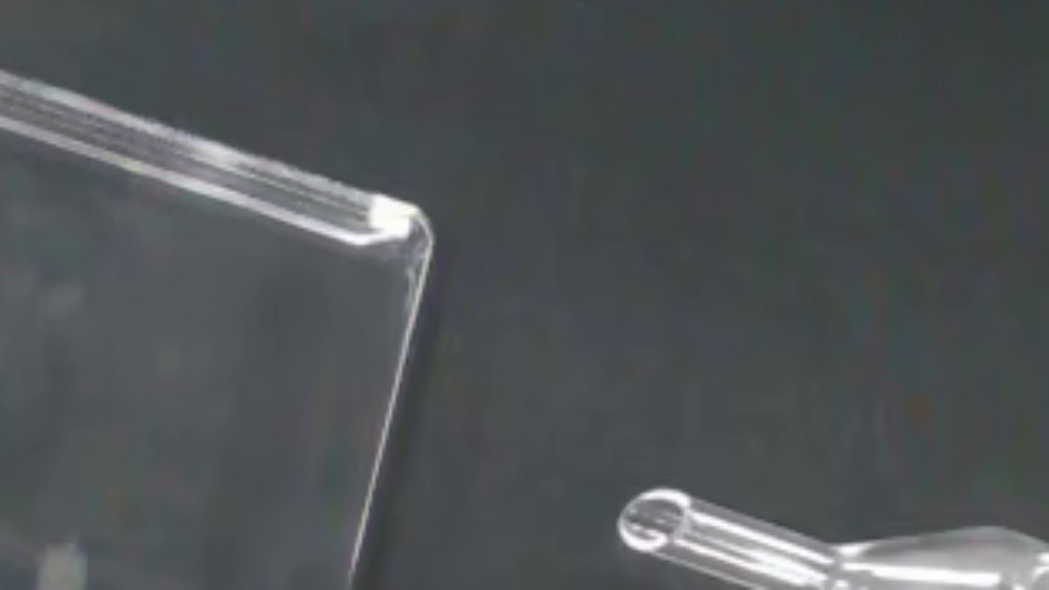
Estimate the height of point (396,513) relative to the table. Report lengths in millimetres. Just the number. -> 0
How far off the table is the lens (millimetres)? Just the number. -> 307
